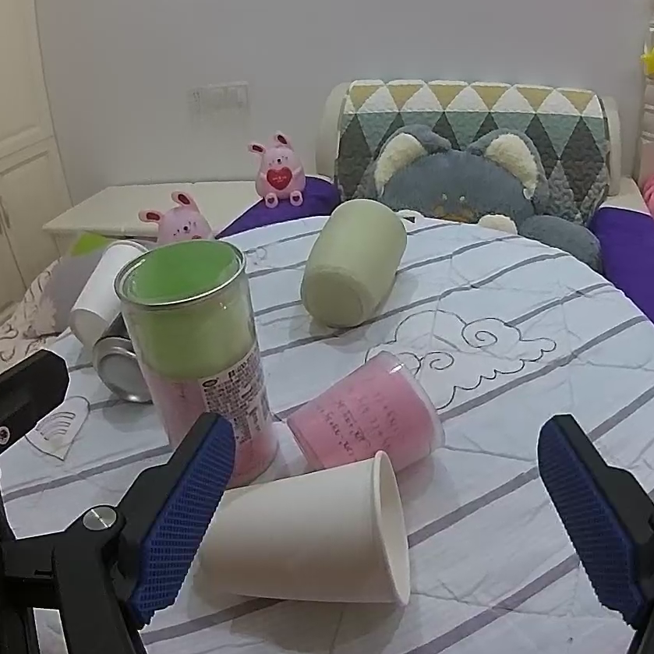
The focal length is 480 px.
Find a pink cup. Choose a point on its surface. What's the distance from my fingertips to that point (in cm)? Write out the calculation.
Where the fingertips would meet: at (389, 429), depth ≈ 12.9 cm
Pink cup: at (377, 408), depth ≈ 24.1 cm
Ahead = object depth − fingertip depth = 24.1 − 12.9 = 11.2 cm
Right of the fingertips ≈ -0.5 cm
Down from the fingertips ≈ 2.0 cm
Distance = √(ahead² + right² + down²) = √(11.2² + (-0.5)² + 2.0²) = 11.4 cm
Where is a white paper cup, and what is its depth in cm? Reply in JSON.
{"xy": [325, 534], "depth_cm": 16.8}
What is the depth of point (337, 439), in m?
0.231
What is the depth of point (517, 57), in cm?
109.7
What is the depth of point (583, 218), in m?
1.026
